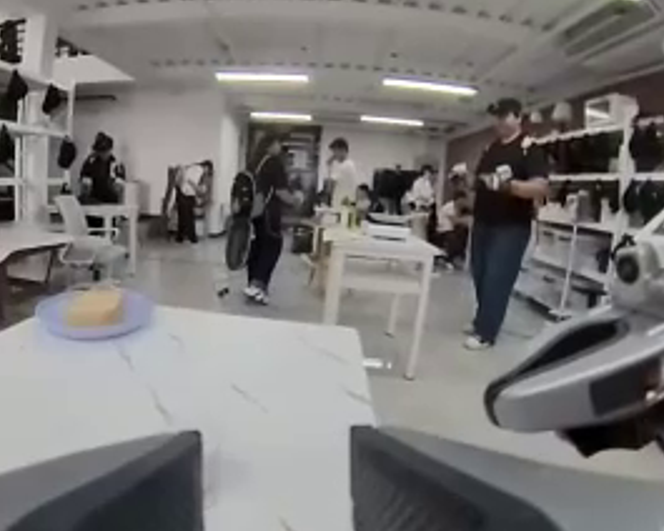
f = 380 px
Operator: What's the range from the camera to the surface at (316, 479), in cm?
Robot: 38.7 centimetres
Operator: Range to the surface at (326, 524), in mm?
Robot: 326 millimetres
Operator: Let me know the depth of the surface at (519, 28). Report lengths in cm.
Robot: 330.3 centimetres
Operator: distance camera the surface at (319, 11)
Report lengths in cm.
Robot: 319.8 centimetres
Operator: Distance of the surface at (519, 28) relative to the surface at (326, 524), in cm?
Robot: 440.1 centimetres
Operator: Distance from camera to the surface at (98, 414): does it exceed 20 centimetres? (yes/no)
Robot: yes
